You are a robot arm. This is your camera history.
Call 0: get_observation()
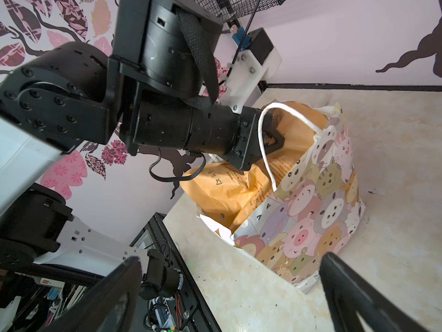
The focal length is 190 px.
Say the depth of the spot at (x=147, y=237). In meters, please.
The camera is 0.743 m from the spot at (x=147, y=237).
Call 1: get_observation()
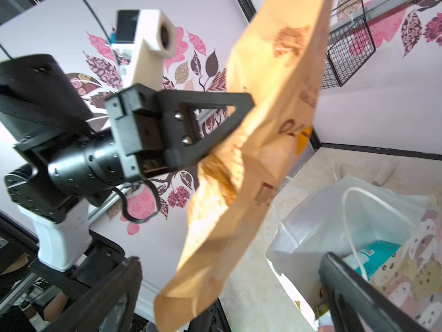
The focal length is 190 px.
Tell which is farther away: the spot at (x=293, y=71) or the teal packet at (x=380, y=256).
I'd go with the teal packet at (x=380, y=256).
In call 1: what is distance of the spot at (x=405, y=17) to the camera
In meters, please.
Its depth is about 0.390 m.
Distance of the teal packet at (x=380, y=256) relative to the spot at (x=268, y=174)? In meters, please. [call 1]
It comes to 0.352 m.
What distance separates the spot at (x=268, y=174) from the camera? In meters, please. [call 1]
0.118 m or so.
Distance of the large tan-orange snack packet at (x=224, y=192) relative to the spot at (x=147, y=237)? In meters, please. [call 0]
0.601 m
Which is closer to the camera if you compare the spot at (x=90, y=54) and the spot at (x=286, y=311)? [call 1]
The spot at (x=286, y=311) sits closer.
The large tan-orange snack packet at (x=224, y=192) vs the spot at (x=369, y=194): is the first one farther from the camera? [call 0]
No.
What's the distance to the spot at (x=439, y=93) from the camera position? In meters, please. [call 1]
Close to 0.429 m.
